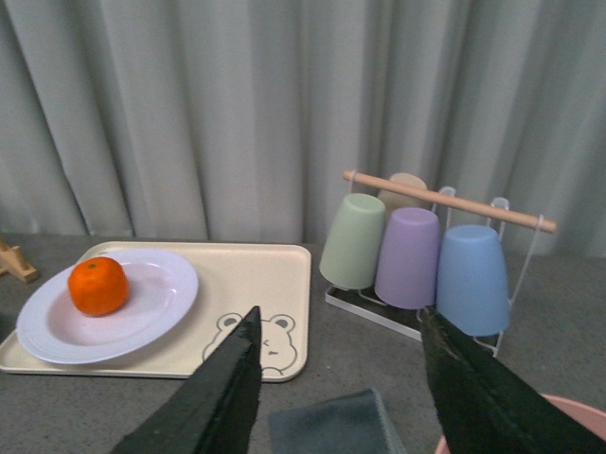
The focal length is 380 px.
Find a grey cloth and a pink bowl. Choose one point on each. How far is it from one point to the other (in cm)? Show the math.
Grey cloth: pixel (352, 423), depth ~ 37.6 cm
Pink bowl: pixel (592, 418), depth ~ 29.3 cm
Gap in the image plane ~ 18.2 cm
Depth gap = 37.6 - 29.3 = 8.3 cm
Straight-line distance = sqrt(gap in the image plane**2 + depth gap**2) = sqrt(18.2**2 + 8.3**2) = 20.0 cm
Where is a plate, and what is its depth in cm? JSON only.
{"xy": [55, 331], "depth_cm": 47.5}
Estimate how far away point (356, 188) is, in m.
0.524
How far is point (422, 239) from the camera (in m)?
0.426
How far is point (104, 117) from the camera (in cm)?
60.2
